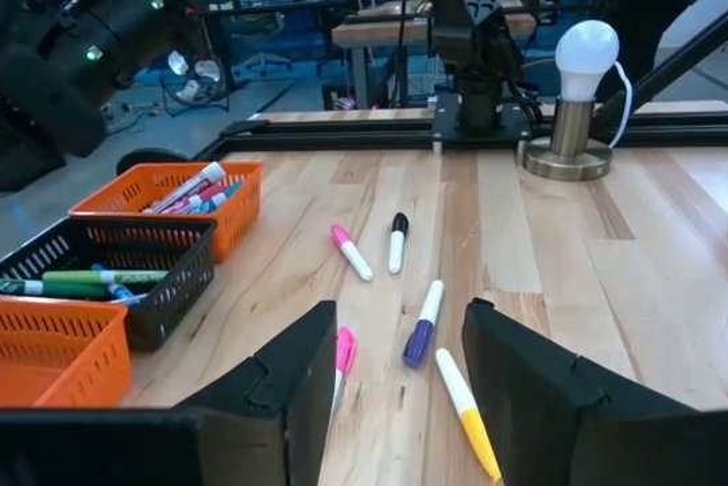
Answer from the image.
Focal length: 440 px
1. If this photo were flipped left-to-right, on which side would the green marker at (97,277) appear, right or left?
right
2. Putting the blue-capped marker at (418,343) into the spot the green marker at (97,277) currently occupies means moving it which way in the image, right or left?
left
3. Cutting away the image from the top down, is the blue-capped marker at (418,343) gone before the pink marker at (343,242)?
no
